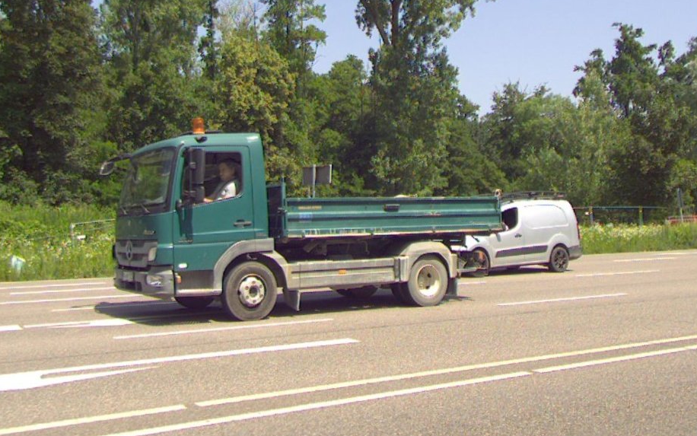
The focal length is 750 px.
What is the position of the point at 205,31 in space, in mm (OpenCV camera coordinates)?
(-10546, -13125, 53721)

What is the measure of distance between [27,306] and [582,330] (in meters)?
8.18

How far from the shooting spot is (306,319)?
9.73 metres

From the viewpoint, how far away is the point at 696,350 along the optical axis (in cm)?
741

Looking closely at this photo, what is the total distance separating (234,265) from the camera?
10041mm

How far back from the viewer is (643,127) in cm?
4390

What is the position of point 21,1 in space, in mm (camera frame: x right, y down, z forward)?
(-14437, -9130, 31705)

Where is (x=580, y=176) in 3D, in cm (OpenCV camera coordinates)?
(1380, -244, 4588)

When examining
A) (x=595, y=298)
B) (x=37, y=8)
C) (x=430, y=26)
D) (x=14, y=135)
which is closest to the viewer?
(x=595, y=298)

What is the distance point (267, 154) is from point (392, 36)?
51694 mm

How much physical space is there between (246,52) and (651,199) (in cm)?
2606

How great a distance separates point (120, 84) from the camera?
46973mm

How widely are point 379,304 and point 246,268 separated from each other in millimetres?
2186

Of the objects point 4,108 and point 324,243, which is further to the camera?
point 4,108

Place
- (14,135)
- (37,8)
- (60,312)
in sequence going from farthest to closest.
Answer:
(14,135), (37,8), (60,312)

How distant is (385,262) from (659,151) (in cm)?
3560

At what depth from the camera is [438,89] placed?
59755 millimetres

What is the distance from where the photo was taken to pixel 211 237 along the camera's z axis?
9.96 metres

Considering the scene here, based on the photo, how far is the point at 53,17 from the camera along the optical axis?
33.0m

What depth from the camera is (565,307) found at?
10.6 metres

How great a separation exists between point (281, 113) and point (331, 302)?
3786 centimetres

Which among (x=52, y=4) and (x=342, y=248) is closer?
(x=342, y=248)

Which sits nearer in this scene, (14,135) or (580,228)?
(580,228)
